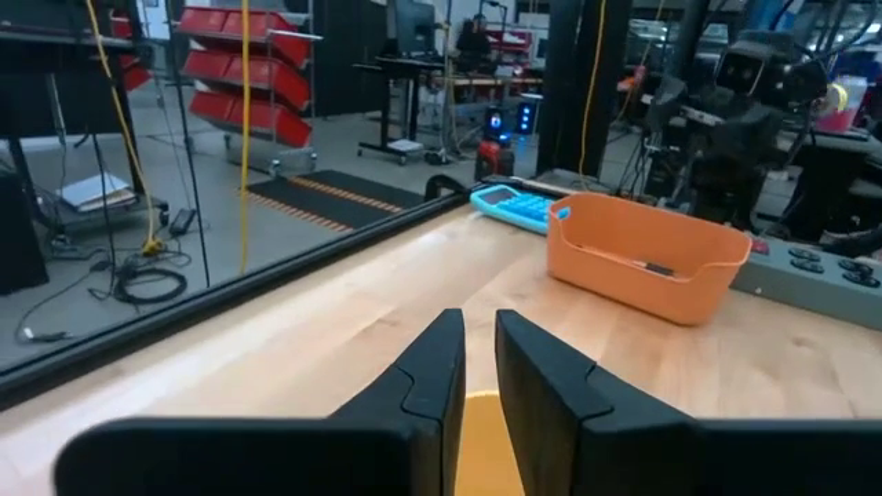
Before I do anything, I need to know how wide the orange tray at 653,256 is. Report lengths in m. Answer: About 0.184 metres.
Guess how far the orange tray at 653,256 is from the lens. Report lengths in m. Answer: About 0.549 metres.
